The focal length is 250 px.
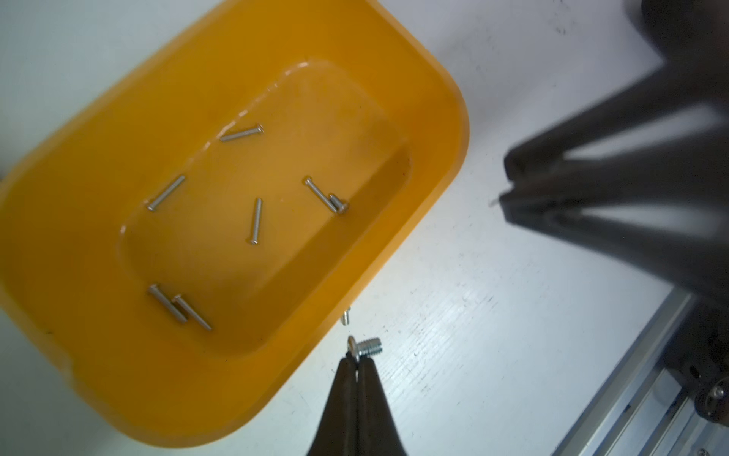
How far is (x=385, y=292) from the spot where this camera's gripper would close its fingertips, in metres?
0.109

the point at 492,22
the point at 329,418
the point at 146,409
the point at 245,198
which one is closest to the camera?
the point at 329,418

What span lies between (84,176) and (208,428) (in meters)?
0.147

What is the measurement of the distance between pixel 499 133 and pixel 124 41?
33.0cm

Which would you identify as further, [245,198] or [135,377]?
[245,198]

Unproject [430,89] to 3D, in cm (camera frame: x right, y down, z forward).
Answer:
(5.0, -9.1, 18.3)

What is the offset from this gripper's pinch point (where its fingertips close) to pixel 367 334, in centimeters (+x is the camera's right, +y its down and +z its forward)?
(0.5, 2.8, 10.1)

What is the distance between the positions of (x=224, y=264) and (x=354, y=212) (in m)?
0.104

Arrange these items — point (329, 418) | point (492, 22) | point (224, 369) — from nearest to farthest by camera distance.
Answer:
1. point (329, 418)
2. point (224, 369)
3. point (492, 22)

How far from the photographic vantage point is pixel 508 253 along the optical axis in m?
0.220

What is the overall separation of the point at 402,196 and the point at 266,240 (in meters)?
0.111

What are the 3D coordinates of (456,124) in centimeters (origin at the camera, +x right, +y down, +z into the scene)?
(6.3, -6.2, 17.0)

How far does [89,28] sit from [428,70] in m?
0.276

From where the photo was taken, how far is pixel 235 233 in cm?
19.3

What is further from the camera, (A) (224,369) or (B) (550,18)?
(B) (550,18)

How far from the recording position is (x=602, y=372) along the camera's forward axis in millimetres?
216

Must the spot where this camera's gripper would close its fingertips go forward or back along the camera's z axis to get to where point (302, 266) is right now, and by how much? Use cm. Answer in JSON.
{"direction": "forward", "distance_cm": 10.0}

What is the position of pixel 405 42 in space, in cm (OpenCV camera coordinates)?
(2.9, -11.3, 16.8)

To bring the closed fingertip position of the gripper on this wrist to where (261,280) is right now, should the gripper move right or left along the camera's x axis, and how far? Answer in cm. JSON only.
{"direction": "left", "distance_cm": 7.5}

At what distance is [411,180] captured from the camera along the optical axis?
0.214 metres

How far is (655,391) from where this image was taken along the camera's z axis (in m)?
0.218

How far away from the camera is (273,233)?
19.6 centimetres

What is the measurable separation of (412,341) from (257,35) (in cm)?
23.7

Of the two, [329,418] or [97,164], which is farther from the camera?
[97,164]

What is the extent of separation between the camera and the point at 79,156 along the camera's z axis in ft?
0.455

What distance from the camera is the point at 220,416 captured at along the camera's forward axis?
13.0cm

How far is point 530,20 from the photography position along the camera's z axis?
25.7 centimetres
